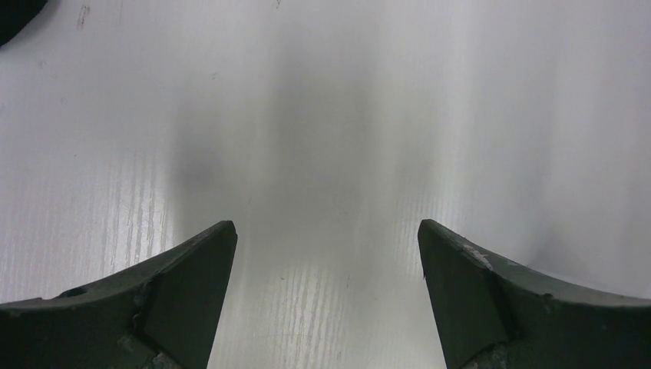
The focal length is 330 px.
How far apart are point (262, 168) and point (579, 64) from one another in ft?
0.79

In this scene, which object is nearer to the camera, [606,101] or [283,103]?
[283,103]

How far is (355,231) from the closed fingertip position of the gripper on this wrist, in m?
0.05

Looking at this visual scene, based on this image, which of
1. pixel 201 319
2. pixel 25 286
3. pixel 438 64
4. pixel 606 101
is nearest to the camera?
pixel 201 319

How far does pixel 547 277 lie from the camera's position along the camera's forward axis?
81mm

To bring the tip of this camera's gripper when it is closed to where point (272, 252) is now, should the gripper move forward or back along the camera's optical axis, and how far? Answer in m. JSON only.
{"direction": "forward", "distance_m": 0.030}

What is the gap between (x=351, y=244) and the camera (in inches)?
7.57

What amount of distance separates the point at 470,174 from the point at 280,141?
125mm

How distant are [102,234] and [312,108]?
12.1 centimetres

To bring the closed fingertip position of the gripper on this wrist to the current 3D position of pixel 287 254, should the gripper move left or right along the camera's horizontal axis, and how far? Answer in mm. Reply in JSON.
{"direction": "left", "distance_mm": 22}

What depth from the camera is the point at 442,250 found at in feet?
0.38

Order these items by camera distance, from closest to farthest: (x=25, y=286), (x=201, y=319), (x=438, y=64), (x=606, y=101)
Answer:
1. (x=201, y=319)
2. (x=25, y=286)
3. (x=438, y=64)
4. (x=606, y=101)

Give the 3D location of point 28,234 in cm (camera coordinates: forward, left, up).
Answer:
(14.6, 13.5, -2.2)

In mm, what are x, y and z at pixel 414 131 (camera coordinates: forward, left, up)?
(202, -51, 33)

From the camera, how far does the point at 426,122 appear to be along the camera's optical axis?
204 millimetres

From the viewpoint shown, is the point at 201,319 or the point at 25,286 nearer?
the point at 201,319

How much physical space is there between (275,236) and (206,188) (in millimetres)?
43

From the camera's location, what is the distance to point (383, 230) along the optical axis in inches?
7.80

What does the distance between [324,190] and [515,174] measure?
0.14m

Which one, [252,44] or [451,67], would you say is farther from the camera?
[451,67]

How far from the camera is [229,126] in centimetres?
17.0

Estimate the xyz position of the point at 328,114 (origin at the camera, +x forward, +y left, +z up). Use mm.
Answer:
(185, 1, 40)

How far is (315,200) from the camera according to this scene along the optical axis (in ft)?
0.61

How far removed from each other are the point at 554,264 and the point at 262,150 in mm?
223

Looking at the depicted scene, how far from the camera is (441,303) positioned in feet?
0.39

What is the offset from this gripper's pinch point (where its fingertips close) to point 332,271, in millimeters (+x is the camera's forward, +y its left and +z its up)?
(40, -3, -31)

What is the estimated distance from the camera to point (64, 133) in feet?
0.49
